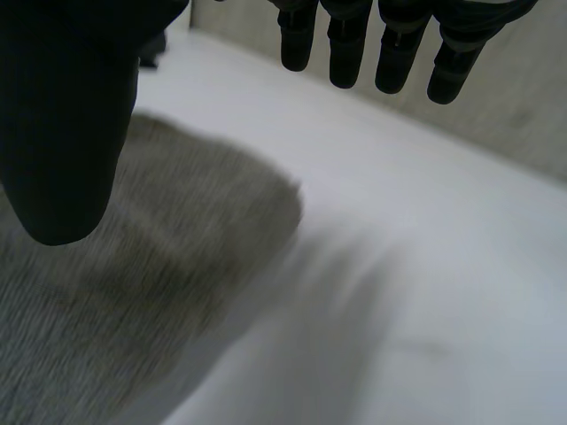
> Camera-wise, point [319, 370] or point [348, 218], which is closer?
From the camera's viewpoint, the closer of point [319, 370] and point [348, 218] is point [319, 370].
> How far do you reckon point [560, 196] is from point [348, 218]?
In the real scene, point [560, 196] and point [348, 218] are separated by 40.9 cm, point to point.
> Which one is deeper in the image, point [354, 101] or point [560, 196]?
As for point [560, 196] and point [354, 101], the farther away is point [354, 101].
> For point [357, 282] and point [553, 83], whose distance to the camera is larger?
Between point [357, 282] and point [553, 83], the object deeper in the scene is point [553, 83].
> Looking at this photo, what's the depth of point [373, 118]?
The range from the camera to point [373, 118] is 60.4 cm.
